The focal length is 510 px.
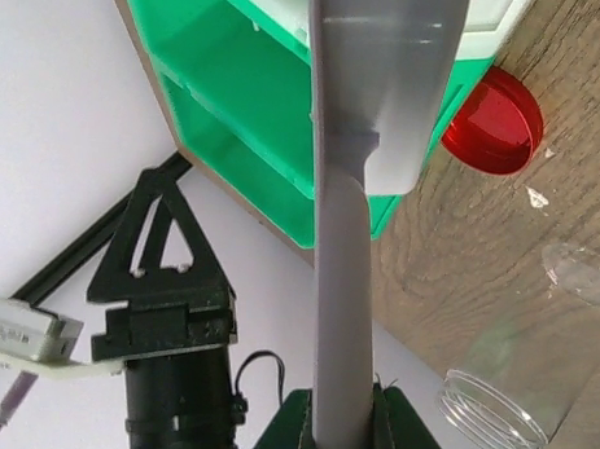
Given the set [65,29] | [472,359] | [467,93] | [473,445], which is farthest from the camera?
[473,445]

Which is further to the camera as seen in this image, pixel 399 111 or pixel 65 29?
pixel 65 29

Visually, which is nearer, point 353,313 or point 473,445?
point 353,313

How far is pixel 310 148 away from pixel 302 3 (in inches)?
4.99

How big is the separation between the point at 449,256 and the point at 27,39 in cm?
47.9

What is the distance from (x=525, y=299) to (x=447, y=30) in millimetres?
349

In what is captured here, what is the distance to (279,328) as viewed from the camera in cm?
81.4

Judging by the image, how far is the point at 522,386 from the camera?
0.835 feet

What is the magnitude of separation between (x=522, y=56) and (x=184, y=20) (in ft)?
0.660

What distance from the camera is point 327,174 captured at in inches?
3.61

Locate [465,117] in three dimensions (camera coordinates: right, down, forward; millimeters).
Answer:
(93, -60, 279)

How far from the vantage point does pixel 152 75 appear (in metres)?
0.651

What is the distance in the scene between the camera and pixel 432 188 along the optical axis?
0.359m

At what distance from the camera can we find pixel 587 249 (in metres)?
0.282

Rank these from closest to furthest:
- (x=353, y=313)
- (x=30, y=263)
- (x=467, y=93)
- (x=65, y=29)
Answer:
(x=353, y=313), (x=467, y=93), (x=65, y=29), (x=30, y=263)

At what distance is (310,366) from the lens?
79.0 cm

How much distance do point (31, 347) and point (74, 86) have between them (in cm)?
45.6

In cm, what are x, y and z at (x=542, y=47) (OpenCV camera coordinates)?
(10.4, -7.6, 21.0)

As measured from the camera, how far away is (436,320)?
0.563 meters

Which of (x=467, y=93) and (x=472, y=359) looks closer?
(x=467, y=93)

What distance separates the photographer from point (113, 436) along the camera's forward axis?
761 mm

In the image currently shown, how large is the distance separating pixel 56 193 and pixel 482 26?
2.280 feet

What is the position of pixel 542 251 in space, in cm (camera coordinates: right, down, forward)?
(15.8, 1.8, 31.8)
